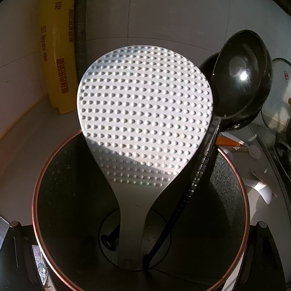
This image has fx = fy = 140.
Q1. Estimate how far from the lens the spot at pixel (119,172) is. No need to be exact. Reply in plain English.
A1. Relative to the camera, the spot at pixel (119,172) sits at a depth of 81 mm.

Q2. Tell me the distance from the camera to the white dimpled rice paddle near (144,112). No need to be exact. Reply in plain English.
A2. The white dimpled rice paddle near (144,112) is at a depth of 75 mm.

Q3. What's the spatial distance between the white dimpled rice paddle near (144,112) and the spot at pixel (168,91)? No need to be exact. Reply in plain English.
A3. The real-world distance between the white dimpled rice paddle near (144,112) and the spot at pixel (168,91) is approximately 17 mm.

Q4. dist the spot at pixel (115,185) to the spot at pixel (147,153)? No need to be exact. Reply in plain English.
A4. The estimated distance from the spot at pixel (147,153) to the spot at pixel (115,185) is 29 mm.

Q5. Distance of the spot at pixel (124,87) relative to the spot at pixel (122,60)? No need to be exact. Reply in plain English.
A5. The vector from the spot at pixel (122,60) to the spot at pixel (124,87) has a length of 17 mm.

